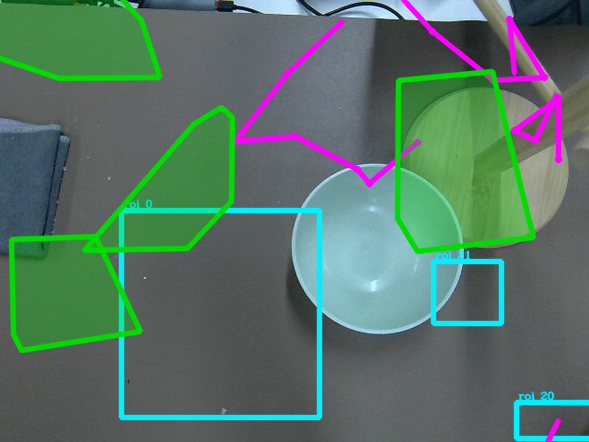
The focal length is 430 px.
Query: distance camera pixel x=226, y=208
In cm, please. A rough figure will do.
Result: Its depth is about 40 cm.
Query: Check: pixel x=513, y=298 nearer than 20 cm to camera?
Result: No.
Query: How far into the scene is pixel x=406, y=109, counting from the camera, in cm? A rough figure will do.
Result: Maybe 41 cm.
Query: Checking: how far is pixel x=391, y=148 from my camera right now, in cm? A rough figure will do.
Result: Pixel x=391, y=148 sits about 40 cm away.
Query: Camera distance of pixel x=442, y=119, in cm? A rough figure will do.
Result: 39 cm.
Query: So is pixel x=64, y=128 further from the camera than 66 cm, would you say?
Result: No.
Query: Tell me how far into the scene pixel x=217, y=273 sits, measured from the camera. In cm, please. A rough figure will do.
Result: 39 cm, roughly.
